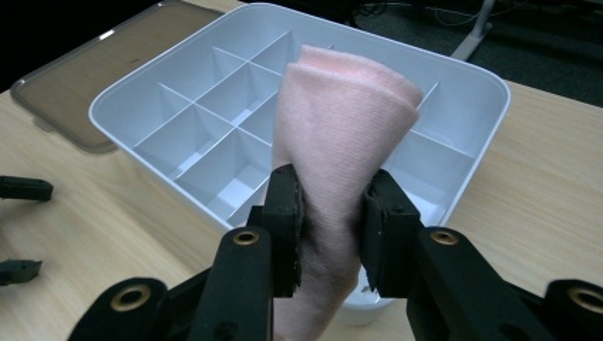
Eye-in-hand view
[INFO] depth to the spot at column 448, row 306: 5.2 cm
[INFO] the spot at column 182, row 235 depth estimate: 28.2 cm
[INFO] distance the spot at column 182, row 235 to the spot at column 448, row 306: 26.8 cm
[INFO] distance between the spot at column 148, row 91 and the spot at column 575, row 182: 42.7 cm
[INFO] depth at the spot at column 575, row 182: 28.7 cm
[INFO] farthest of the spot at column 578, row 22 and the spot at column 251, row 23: the spot at column 578, row 22
